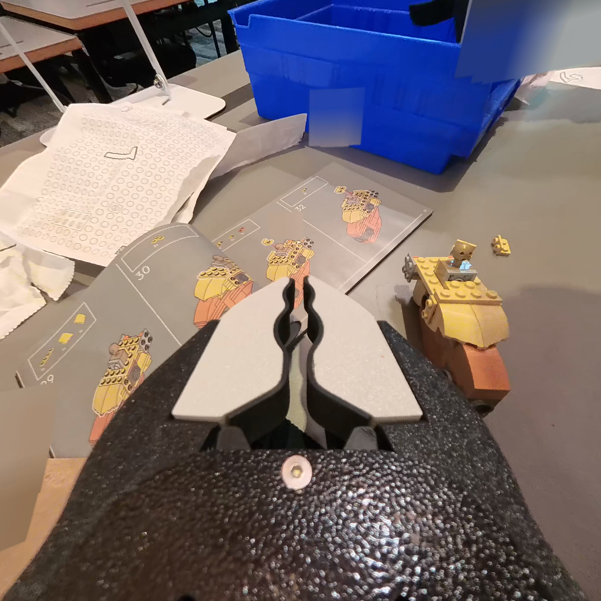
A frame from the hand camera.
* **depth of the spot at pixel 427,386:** 7 cm
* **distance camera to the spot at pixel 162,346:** 15 cm
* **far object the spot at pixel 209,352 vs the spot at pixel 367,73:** The spot at pixel 367,73
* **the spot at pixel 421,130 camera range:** 25 cm
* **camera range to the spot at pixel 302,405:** 16 cm
